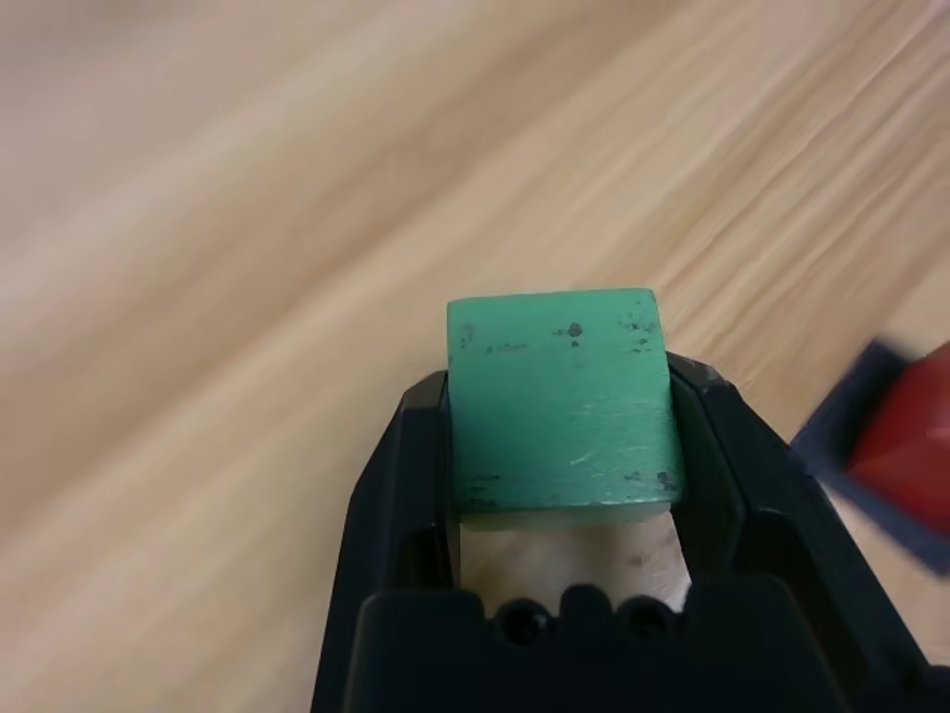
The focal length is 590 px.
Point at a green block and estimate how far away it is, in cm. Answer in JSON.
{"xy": [561, 398], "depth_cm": 11.3}
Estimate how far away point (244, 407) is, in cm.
18.4
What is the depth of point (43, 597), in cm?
16.0
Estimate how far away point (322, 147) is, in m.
0.226
